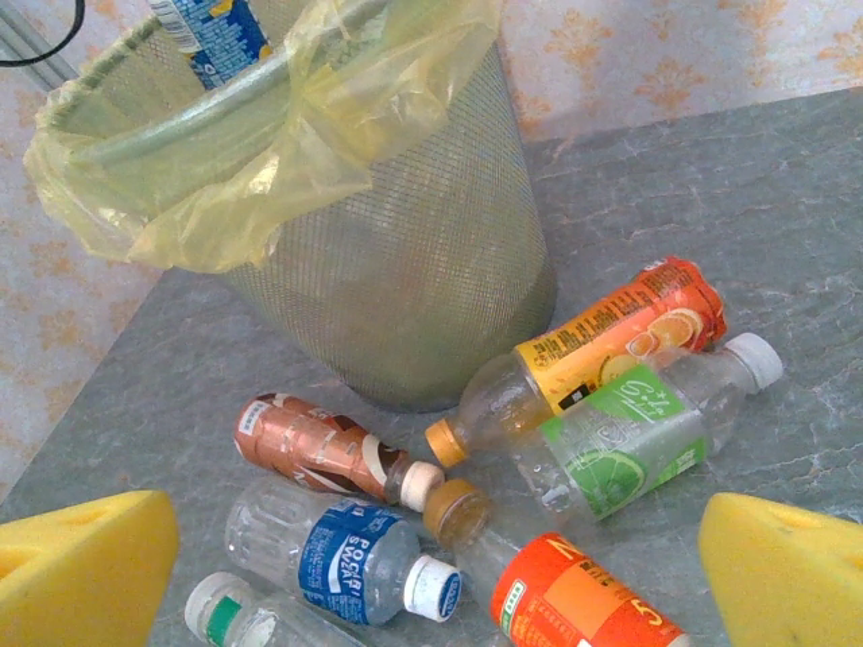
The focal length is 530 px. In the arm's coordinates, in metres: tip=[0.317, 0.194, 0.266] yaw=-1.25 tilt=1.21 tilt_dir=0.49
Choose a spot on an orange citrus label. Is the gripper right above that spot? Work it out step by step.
Orange citrus label: at (669, 309)
Going straight down, the gripper lands: below the picture
Gap right in the picture ≈ 0.070 m
Gap up in the picture ≈ 0.182 m
Picture right, in the arm's axes = (cos(yaw), sin(yaw)) = (cos(-1.25), sin(-1.25)) = (0.315, -0.949)
Picture up, in the arm's axes = (-sin(yaw), cos(yaw)) = (0.949, 0.315)
Move = gap right · picture right + gap up · picture up = 0.070 · (0.315, -0.949) + 0.182 · (0.949, 0.315) = (0.195, -0.009) m
New position = tip + move = (0.317, 0.194) + (0.195, -0.009) = (0.512, 0.185) m
Distance to move = √(0.195² + (-0.009)²) = 0.195 m
Lined up (within 0.02 m)? 0.195 ≥ 0.02, so no
